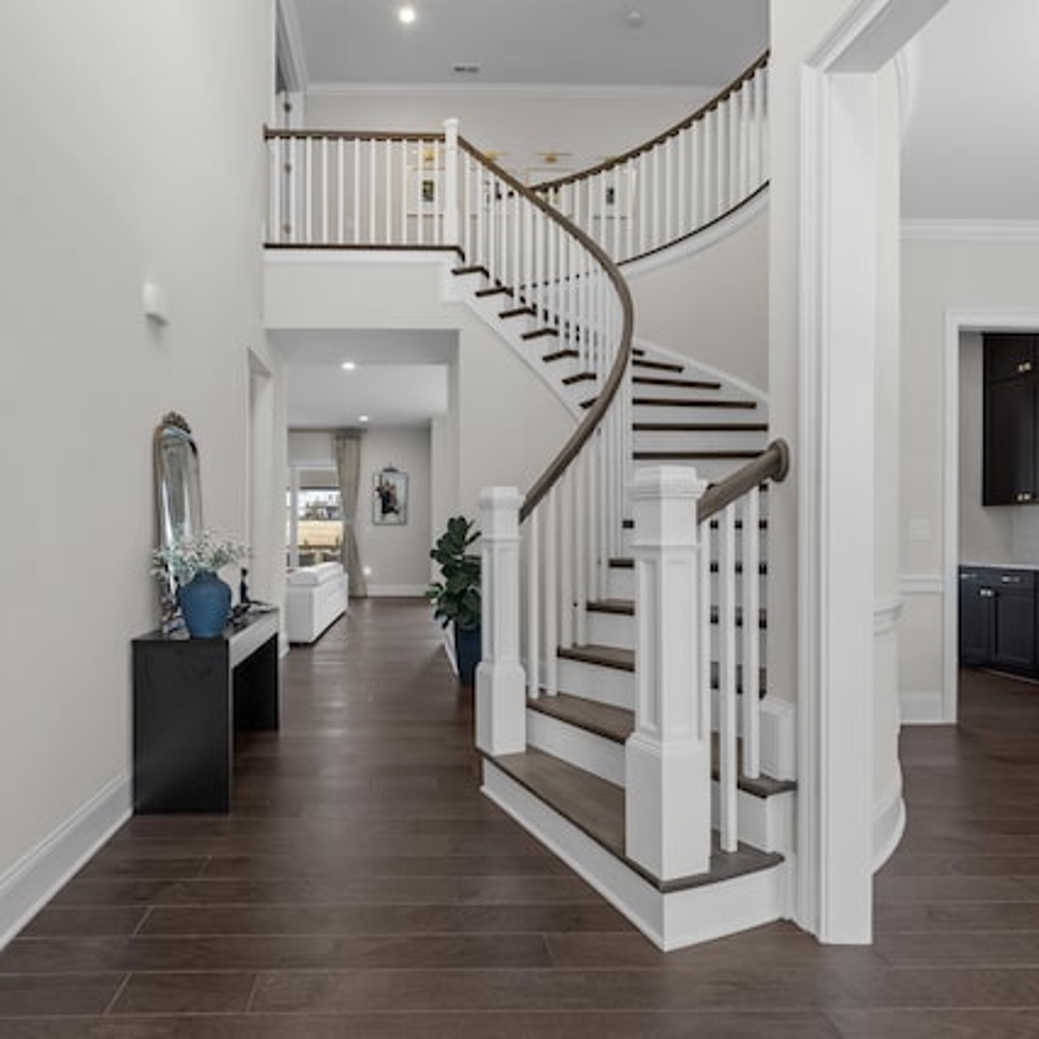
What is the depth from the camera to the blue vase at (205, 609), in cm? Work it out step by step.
Edges: (205, 570), (205, 638)
True size parallel to the image plane: about 25.3 cm
Apparent size = 638 - 570 = 68 px
Focal length: about 800 px
Distance = focal length * true size / apparent size = 800 * 25.3 / 68 = 297.6 cm
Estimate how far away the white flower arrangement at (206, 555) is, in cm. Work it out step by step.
Edges: (152, 563), (248, 548)
True size parallel to the image plane: about 38.4 cm
Apparent size = sqrt((248 - 152)^2 + (563 - 548)^2) = 97 px
Distance = focal length * true size / apparent size = 800 * 38.4 / 97 = 316.7 cm
